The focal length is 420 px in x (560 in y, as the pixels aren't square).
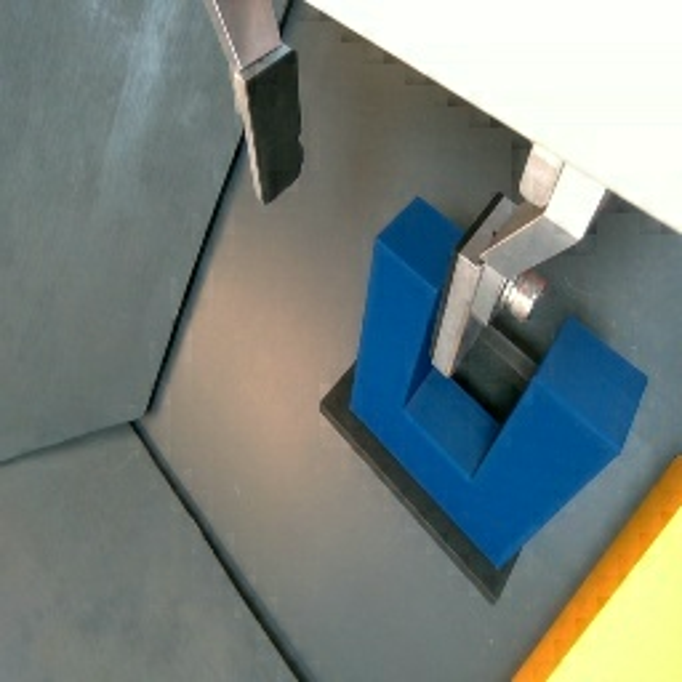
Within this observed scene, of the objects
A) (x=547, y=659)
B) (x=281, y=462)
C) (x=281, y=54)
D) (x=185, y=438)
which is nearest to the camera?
(x=281, y=54)

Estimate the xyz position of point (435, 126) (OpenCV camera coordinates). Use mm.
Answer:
(60, -95, 245)

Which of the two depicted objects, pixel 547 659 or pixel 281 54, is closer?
pixel 281 54

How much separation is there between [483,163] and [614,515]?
0.155 meters

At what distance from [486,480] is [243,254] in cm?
21.1

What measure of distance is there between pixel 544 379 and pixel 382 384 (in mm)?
83

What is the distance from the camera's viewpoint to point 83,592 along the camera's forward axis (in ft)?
1.031

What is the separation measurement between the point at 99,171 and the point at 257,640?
280 mm

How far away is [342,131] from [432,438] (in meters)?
0.162

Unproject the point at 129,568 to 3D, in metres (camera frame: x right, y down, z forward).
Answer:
(-0.160, 0.134, 0.322)

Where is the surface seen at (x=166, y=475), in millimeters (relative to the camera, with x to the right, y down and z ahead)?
(-146, 89, 362)

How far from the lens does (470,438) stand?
201 mm

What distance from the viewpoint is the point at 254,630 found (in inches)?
12.08

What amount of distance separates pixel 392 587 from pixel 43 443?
1.008 ft

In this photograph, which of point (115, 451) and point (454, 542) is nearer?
point (454, 542)

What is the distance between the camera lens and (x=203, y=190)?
0.311 meters

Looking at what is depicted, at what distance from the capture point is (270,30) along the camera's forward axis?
12.6cm

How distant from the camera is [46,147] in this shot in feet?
0.939

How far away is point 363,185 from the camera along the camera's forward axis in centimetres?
26.7

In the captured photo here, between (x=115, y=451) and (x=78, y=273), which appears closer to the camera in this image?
(x=78, y=273)

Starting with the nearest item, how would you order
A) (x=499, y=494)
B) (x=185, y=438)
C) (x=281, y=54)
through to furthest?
(x=281, y=54) < (x=499, y=494) < (x=185, y=438)

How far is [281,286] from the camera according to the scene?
0.982 feet

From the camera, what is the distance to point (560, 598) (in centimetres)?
22.1
